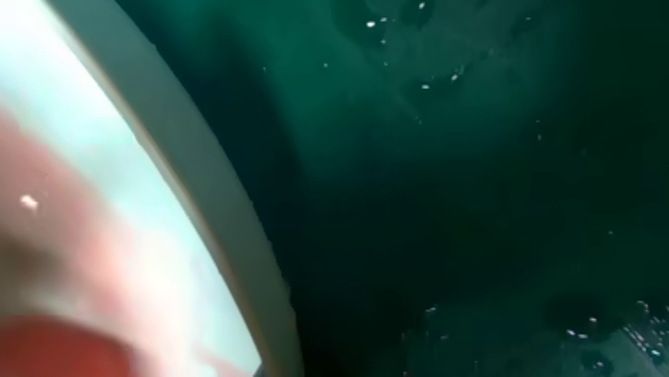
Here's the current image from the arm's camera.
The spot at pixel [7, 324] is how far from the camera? around 12.6 cm
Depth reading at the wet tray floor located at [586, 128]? around 6.6 cm
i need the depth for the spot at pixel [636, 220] around 6.9 cm
